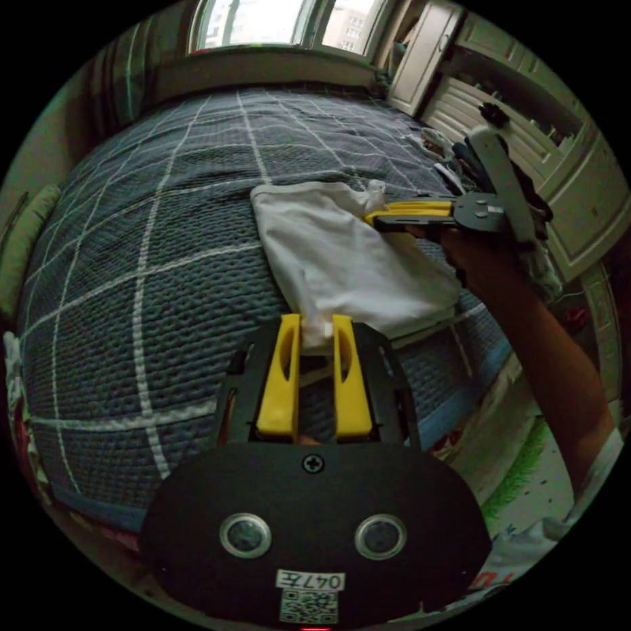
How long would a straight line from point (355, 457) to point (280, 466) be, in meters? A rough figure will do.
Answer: 0.02m
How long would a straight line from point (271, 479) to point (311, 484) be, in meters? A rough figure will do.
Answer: 0.01m
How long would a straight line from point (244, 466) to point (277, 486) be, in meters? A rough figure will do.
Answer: 0.01m
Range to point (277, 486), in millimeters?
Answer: 40mm
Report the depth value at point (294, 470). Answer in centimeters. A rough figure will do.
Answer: 4cm
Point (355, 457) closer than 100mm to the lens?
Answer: yes
